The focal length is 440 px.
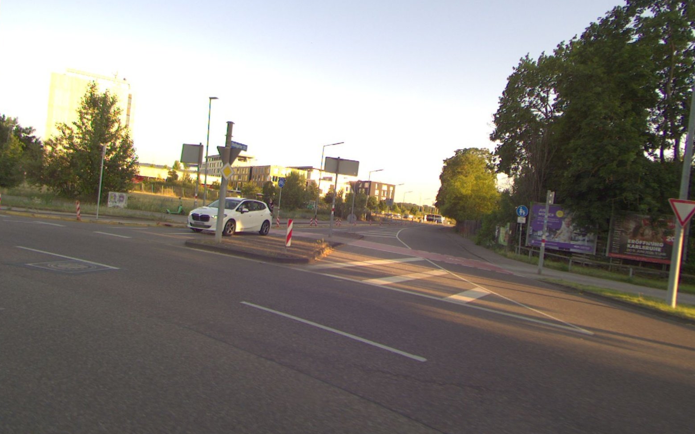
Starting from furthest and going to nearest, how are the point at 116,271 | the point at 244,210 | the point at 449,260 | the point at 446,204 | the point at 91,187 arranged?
1. the point at 446,204
2. the point at 91,187
3. the point at 449,260
4. the point at 244,210
5. the point at 116,271

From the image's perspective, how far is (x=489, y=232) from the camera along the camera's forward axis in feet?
118

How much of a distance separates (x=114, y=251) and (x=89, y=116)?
23383 mm

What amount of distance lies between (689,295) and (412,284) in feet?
43.9

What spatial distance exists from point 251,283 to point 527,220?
64.5 ft

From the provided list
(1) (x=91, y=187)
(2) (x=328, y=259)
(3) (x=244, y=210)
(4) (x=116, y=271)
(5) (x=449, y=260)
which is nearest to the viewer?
(4) (x=116, y=271)

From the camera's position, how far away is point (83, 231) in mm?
13561

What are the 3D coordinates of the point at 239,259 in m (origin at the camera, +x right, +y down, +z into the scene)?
(-2.88, 1.08, 11.62)

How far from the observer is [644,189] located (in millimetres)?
23560

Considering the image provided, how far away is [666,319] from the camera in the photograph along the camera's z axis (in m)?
11.0

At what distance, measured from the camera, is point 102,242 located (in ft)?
37.5

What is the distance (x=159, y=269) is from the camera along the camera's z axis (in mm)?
8456

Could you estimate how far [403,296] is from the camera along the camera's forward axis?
905 cm

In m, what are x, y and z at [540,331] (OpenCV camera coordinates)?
(3.30, 1.88, 7.55)

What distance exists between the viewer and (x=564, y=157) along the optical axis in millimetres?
25536

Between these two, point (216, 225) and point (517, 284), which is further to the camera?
point (216, 225)

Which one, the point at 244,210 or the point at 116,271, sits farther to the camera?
the point at 244,210

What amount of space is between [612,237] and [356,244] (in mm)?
15482

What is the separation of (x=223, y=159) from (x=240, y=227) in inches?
200

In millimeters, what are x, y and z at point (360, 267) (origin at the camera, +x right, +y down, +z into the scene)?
(372, 1461, 13252)

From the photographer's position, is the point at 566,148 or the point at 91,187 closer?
the point at 566,148

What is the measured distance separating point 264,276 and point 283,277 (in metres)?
0.42

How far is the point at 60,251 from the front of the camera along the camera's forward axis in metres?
9.21
